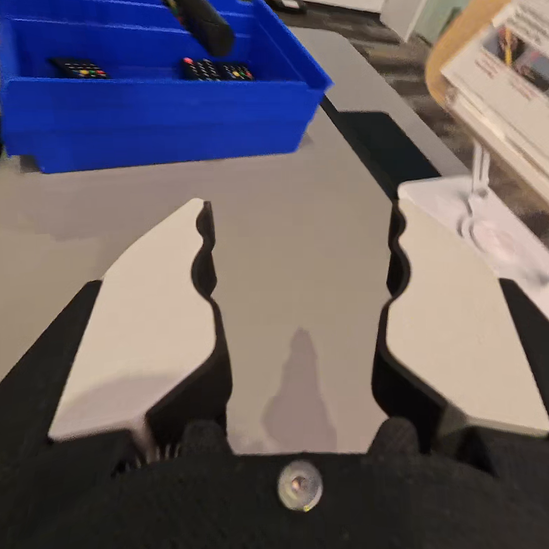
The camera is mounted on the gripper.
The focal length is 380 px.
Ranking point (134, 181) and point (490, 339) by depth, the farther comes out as point (134, 181).
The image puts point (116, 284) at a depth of 9.4 centimetres.
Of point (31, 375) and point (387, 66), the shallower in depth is point (31, 375).
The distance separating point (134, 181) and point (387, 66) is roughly 267.8 centimetres.
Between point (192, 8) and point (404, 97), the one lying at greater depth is point (404, 97).
